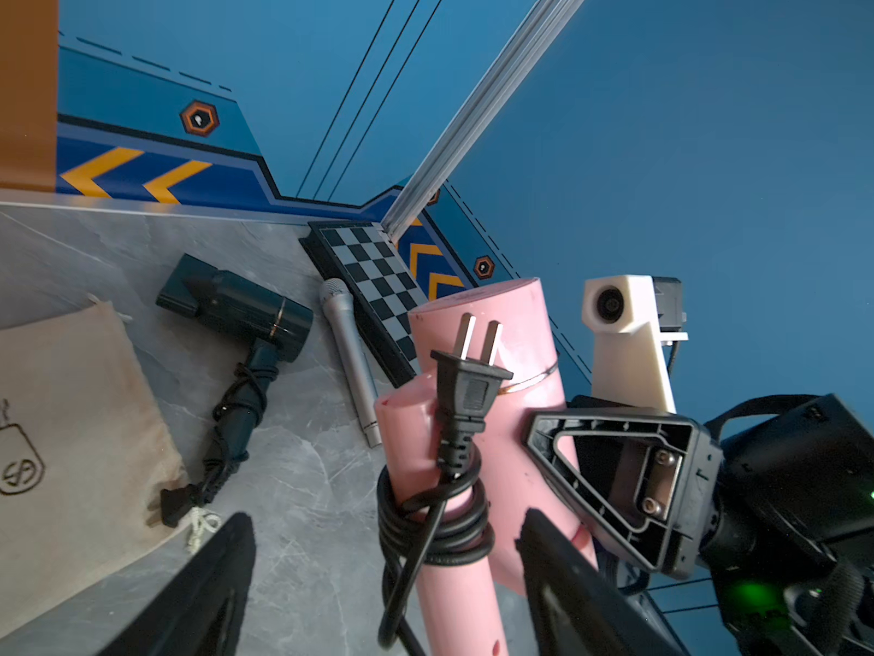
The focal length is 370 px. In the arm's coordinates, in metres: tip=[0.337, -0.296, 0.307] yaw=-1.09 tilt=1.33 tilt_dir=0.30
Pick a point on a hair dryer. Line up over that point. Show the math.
Hair dryer: at (254, 310)
Where the gripper would land: below the image
Gap right in the image ≈ -0.024 m
Gap up in the image ≈ 0.268 m
Image right, in the arm's axes = (cos(yaw), sin(yaw)) = (cos(-1.09), sin(-1.09)) = (0.462, -0.887)
Image up, in the arm's axes = (-sin(yaw), cos(yaw)) = (0.887, 0.462)
Move = gap right × image right + gap up × image up = -0.024 × (0.462, -0.887) + 0.268 × (0.887, 0.462) = (0.227, 0.145) m
New position = tip + move = (0.337, -0.296) + (0.227, 0.145) = (0.564, -0.151) m
Length of the move = √(0.227² + 0.145²) = 0.269 m
Lined up before moving (within 0.02 m)? 0.269 ≥ 0.02, so no
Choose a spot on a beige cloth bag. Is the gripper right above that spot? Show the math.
Beige cloth bag: at (64, 364)
Where the gripper would land: below the image
Gap right in the image ≈ -0.147 m
Gap up in the image ≈ 0.172 m
Image right, in the arm's axes = (cos(yaw), sin(yaw)) = (cos(-1.09), sin(-1.09)) = (0.462, -0.887)
Image up, in the arm's axes = (-sin(yaw), cos(yaw)) = (0.887, 0.462)
Move = gap right × image right + gap up × image up = -0.147 × (0.462, -0.887) + 0.172 × (0.887, 0.462) = (0.085, 0.210) m
New position = tip + move = (0.337, -0.296) + (0.085, 0.210) = (0.422, -0.086) m
Length of the move = √(0.085² + 0.210²) = 0.227 m
Lined up (within 0.02 m)? 0.227 ≥ 0.02, so no
